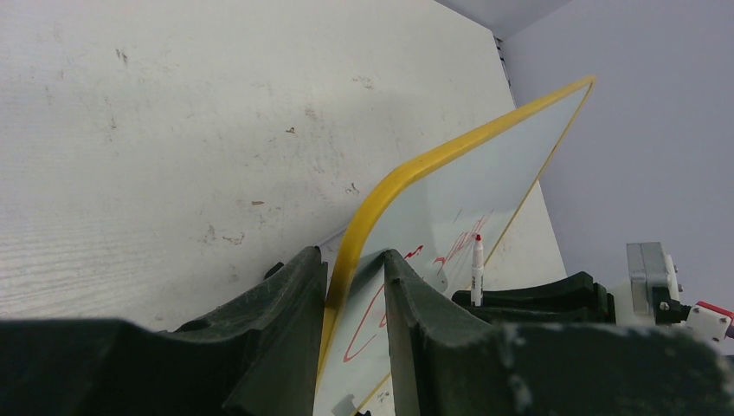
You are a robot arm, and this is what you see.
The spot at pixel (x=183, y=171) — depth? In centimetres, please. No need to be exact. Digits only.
30
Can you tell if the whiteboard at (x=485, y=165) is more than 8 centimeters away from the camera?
Yes
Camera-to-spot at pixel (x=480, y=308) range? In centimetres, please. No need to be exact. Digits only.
35
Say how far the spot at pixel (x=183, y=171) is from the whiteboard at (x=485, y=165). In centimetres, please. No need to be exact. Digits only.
24
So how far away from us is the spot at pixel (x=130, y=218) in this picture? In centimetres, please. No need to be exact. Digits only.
27
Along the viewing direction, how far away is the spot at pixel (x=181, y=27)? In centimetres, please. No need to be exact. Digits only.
33
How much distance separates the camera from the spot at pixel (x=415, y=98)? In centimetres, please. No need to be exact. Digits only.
57
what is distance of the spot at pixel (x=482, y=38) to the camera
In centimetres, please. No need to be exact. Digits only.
83
